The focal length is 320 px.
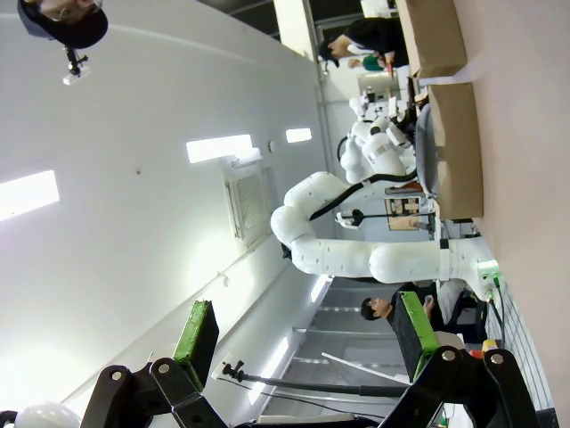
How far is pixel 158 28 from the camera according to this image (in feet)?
6.90

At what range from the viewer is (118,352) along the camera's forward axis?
5.901ft

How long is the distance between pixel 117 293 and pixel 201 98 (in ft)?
5.90

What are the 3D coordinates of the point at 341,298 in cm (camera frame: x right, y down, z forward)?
(87.5, 120.7, 487.0)

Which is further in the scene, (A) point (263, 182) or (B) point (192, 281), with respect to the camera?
(A) point (263, 182)

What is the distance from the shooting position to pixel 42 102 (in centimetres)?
133.2

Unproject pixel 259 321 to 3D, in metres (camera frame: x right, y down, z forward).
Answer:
(-0.274, 1.097, 3.396)

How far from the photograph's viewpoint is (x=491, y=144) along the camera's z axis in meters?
0.41

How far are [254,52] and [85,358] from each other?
366.5 cm

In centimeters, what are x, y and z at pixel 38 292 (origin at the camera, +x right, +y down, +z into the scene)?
(-130.9, 38.7, 134.4)

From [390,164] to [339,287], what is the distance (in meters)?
4.34

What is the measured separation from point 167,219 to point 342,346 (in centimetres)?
281.1

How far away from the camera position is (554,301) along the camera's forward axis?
20.8 centimetres

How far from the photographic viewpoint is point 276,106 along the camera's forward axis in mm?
4187

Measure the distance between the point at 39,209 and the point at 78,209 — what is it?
262 mm

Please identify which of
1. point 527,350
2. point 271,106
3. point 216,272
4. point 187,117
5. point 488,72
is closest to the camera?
point 488,72

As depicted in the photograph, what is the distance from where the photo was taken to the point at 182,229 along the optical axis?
2446 mm

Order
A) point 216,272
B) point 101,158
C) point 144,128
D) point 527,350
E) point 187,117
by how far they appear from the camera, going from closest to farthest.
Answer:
point 527,350 < point 101,158 < point 144,128 < point 187,117 < point 216,272

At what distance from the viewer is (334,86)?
6159 millimetres

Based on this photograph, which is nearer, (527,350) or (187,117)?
(527,350)

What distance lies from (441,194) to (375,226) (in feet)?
11.26

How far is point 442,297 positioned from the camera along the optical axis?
8.400 feet

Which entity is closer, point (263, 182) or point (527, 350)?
point (527, 350)
